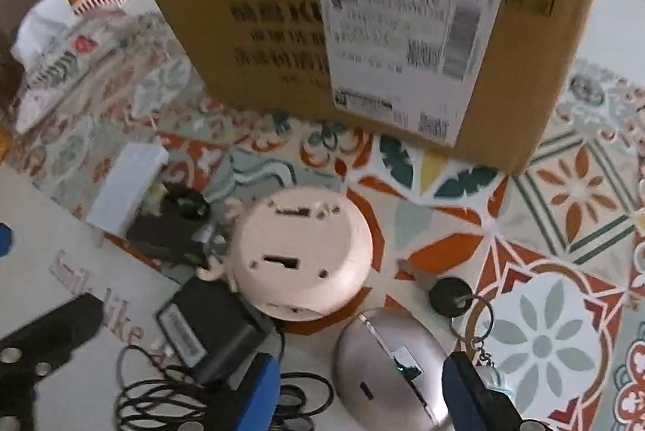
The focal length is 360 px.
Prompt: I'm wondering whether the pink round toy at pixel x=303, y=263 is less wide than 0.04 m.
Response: No

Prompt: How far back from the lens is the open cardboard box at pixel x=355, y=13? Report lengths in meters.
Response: 0.131 m

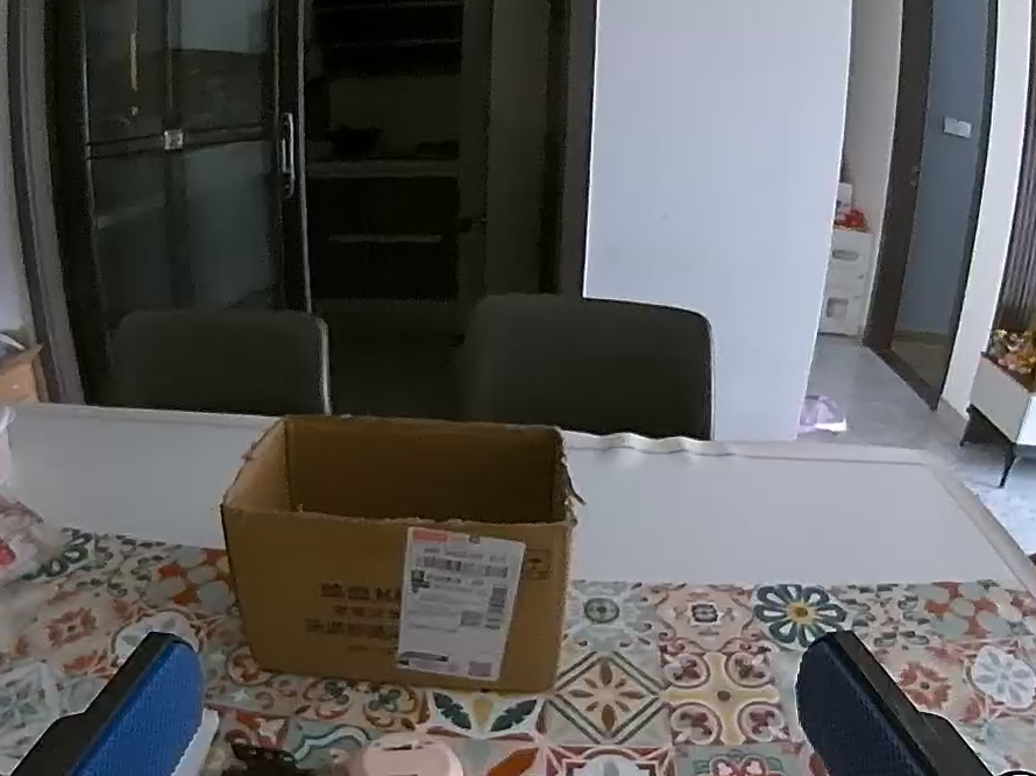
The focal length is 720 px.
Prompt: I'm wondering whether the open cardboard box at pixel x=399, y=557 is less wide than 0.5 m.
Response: Yes

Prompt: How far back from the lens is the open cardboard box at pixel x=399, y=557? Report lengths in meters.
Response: 0.457 m

